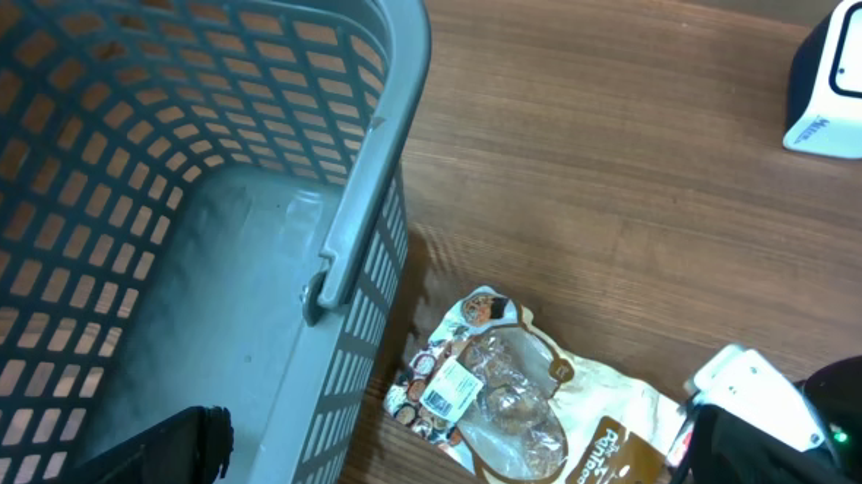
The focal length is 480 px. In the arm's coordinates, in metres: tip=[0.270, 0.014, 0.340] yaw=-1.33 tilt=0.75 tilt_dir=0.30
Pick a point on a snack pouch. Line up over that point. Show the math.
Snack pouch: pixel (560, 429)
Going straight down, the gripper lands at: (475, 412)
Error right in the picture ≈ 0.072 m
Error up in the picture ≈ -0.013 m
Picture right, in the arm's axes = (cos(yaw), sin(yaw)) = (cos(-1.33), sin(-1.33)) = (0.238, -0.971)
Picture up, in the arm's axes = (-sin(yaw), cos(yaw)) = (0.971, 0.238)
Move = error right * picture right + error up * picture up = 0.072 * (0.238, -0.971) + (-0.013) * (0.971, 0.238) = (0.005, -0.073) m
Target = tip + move = (0.270, 0.014) + (0.005, -0.073) = (0.275, -0.059) m
Length of the move = sqrt(0.005^2 + (-0.073)^2) = 0.073 m
Lined up before moving (within 0.02 m)? 0.073 >= 0.02, so no
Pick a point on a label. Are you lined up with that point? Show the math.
Label: pixel (452, 389)
Going straight down, the gripper lands at: (475, 412)
Error right in the picture ≈ -0.020 m
Error up in the picture ≈ 0.019 m
Picture right, in the arm's axes = (cos(yaw), sin(yaw)) = (cos(-1.33), sin(-1.33)) = (0.238, -0.971)
Picture up, in the arm's axes = (-sin(yaw), cos(yaw)) = (0.971, 0.238)
Move = error right * picture right + error up * picture up = -0.020 * (0.238, -0.971) + 0.019 * (0.971, 0.238) = (0.014, 0.024) m
Target = tip + move = (0.270, 0.014) + (0.014, 0.024) = (0.284, 0.038) m
Length of the move = sqrt(0.014^2 + 0.024^2) = 0.028 m
Lined up (within 0.02 m)? 0.028 >= 0.02, so no
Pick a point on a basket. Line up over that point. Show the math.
Basket: pixel (199, 119)
Going straight down, the gripper lands at: (475, 412)
Error right in the picture ≈ -0.237 m
Error up in the picture ≈ 0.242 m
Picture right, in the arm's axes = (cos(yaw), sin(yaw)) = (cos(-1.33), sin(-1.33)) = (0.238, -0.971)
Picture up, in the arm's axes = (-sin(yaw), cos(yaw)) = (0.971, 0.238)
Move = error right * picture right + error up * picture up = -0.237 * (0.238, -0.971) + 0.242 * (0.971, 0.238) = (0.179, 0.288) m
Target = tip + move = (0.270, 0.014) + (0.179, 0.288) = (0.449, 0.302) m
Length of the move = sqrt(0.179^2 + 0.288^2) = 0.339 m
Lined up before moving (within 0.02 m)? 0.339 >= 0.02, so no
